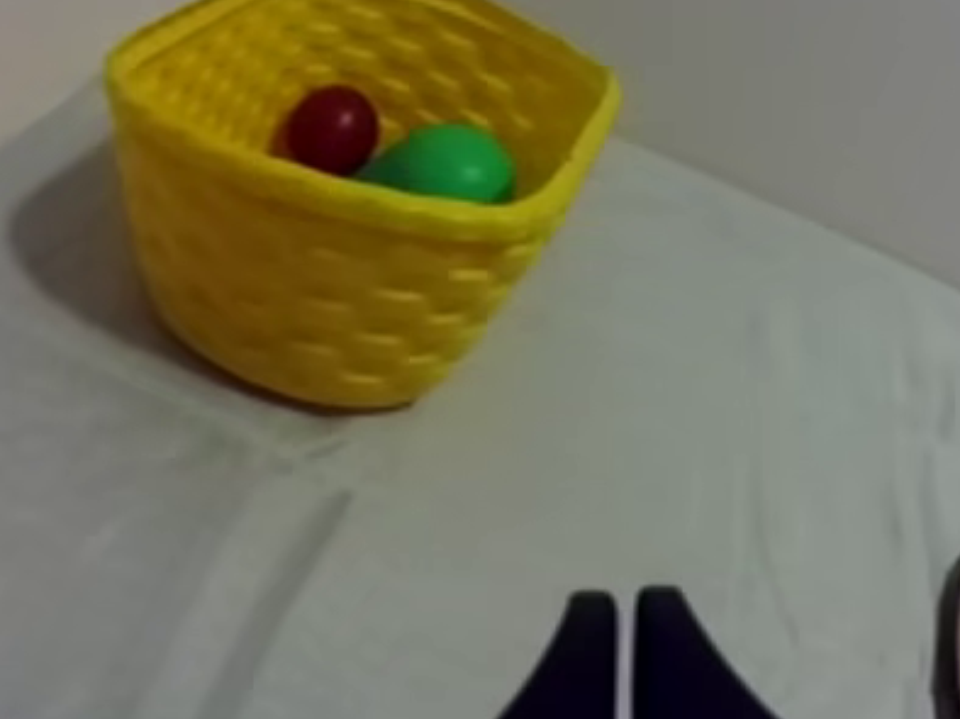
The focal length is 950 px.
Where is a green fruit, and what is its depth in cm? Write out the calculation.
Position in the image: (439, 162)
Opposite edges: (382, 150), (515, 169)
Apparent span = sqrt((515 - 382)**2 + (169 - 150)**2) = 134 px
True span ~ 6.3 cm
Distance = focal length * true span / apparent span = 950 * 6.3 / 134 = 44.7 cm
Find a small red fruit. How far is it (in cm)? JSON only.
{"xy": [330, 125], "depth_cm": 43.9}
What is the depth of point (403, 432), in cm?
36.8
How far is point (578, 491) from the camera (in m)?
0.38
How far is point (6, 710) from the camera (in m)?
0.22
